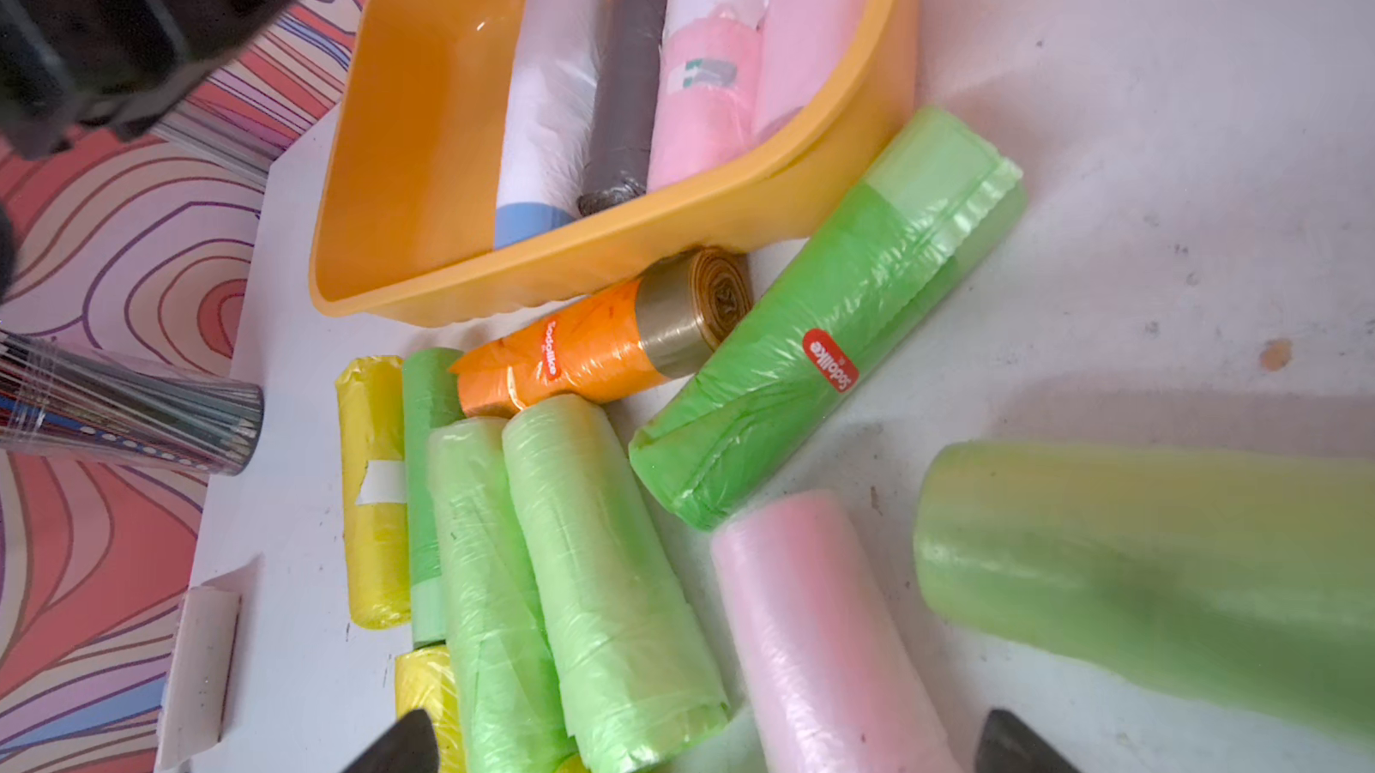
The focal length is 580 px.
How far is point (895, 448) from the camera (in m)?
0.202
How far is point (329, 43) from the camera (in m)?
0.572
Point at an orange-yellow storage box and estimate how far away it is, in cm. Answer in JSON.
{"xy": [407, 123], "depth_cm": 40.2}
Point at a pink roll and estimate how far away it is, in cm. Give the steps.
Pixel: (836, 686)
Edges: (764, 750), (932, 703)
Apparent size = sqrt((932 - 764)^2 + (750 - 703)^2) = 174 px
Actual size: about 4.8 cm
Depth = focal length * actual size / apparent size = 580 * 4.8 / 174 = 16.0 cm
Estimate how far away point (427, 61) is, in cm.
41.0
